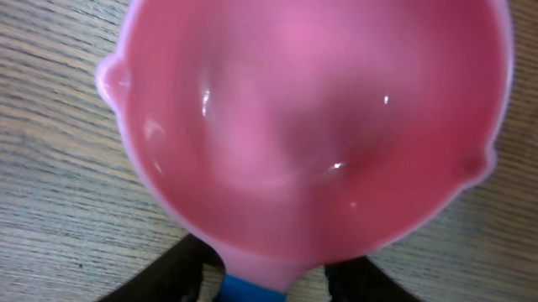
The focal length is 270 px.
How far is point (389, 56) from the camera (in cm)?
8.5
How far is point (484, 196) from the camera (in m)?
0.10
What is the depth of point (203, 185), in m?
0.09
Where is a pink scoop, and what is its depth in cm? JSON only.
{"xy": [311, 126], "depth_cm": 8.9}
